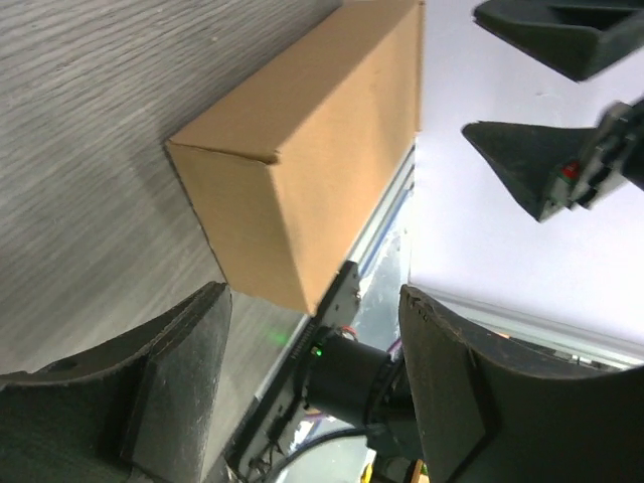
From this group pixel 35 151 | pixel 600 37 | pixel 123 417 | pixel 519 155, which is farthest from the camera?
pixel 519 155

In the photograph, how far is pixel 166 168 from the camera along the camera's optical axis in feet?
0.518

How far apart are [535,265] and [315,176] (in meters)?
0.494

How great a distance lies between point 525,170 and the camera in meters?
0.265

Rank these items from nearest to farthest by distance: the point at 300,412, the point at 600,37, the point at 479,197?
the point at 600,37 → the point at 300,412 → the point at 479,197

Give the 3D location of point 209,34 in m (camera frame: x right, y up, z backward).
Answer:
(-0.047, 0.086, -0.162)

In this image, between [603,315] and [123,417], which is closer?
[123,417]

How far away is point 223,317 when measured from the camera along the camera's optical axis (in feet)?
0.459

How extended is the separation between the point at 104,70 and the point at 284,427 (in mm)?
271

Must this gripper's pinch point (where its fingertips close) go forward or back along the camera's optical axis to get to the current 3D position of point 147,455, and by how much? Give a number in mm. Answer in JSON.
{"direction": "back", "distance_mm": 71}

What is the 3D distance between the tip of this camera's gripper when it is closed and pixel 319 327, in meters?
0.187

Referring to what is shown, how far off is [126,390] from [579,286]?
0.622 metres

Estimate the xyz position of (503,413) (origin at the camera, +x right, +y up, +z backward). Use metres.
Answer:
(0.031, -0.029, -0.066)

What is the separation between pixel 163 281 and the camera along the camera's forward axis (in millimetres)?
170

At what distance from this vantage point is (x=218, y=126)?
157mm

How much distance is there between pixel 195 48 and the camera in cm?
15.7

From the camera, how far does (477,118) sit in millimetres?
439

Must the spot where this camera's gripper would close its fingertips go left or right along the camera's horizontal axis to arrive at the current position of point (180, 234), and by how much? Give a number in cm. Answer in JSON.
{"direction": "left", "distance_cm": 5.9}

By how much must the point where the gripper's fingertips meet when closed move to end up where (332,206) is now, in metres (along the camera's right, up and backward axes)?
(0.008, 0.036, -0.044)

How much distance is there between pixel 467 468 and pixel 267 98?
152mm

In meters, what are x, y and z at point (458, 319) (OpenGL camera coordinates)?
(0.036, -0.020, -0.104)

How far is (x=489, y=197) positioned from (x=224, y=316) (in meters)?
0.452

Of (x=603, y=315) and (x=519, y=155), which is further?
(x=603, y=315)

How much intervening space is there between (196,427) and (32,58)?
111mm

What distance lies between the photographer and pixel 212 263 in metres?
0.198

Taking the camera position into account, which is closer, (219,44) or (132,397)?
(132,397)

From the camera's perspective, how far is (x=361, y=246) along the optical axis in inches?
15.94
